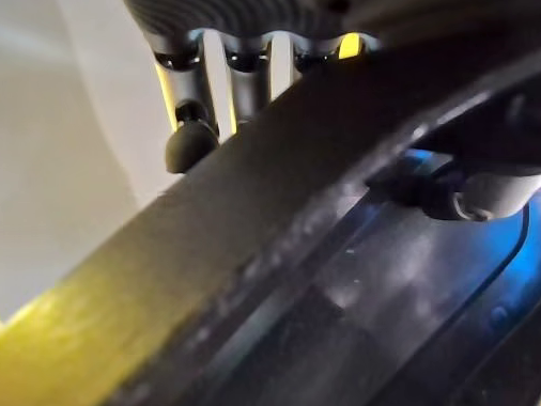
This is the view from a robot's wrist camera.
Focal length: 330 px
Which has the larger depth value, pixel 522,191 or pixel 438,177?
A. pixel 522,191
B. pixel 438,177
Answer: B. pixel 438,177
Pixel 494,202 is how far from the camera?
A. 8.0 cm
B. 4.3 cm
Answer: A. 8.0 cm
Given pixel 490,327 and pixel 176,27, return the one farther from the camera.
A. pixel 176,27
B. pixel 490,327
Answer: B. pixel 490,327
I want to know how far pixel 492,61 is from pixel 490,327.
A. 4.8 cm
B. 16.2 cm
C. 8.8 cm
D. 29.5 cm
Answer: B. 16.2 cm
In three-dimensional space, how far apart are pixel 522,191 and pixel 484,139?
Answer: 2.0 cm
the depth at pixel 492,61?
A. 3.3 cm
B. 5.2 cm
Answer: B. 5.2 cm
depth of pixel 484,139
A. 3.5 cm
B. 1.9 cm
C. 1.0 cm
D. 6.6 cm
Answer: D. 6.6 cm
